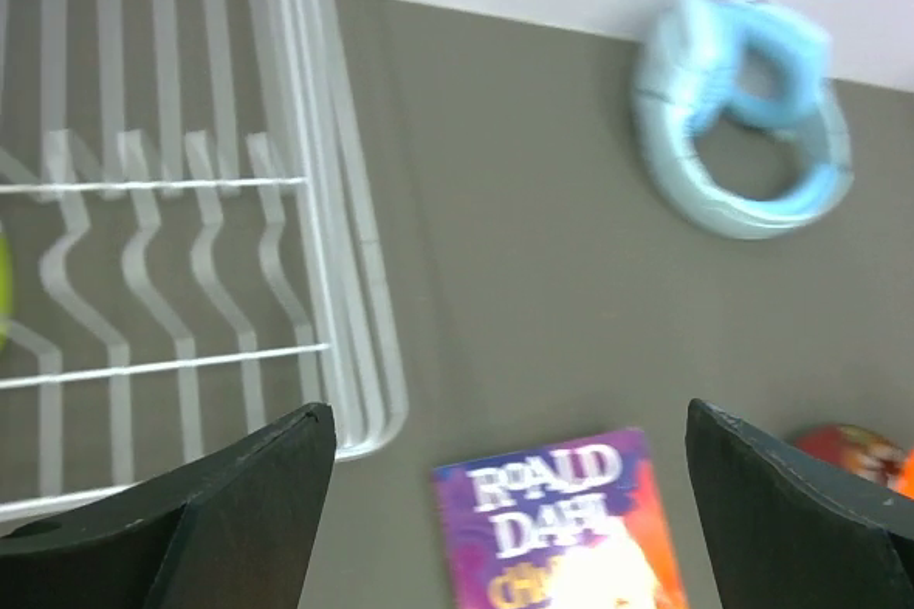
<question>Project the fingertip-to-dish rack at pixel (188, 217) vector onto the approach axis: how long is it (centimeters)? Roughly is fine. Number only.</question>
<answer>21</answer>
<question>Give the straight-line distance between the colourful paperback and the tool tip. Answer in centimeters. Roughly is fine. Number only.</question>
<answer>23</answer>
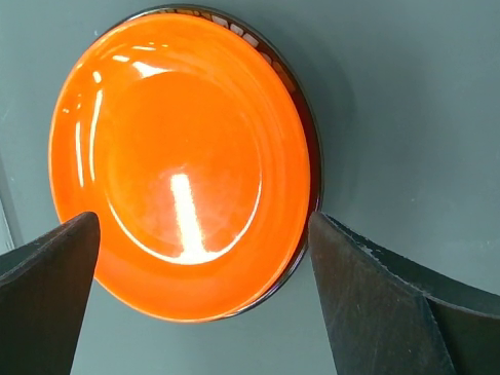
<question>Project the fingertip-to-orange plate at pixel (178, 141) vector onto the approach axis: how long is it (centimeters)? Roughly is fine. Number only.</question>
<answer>6</answer>
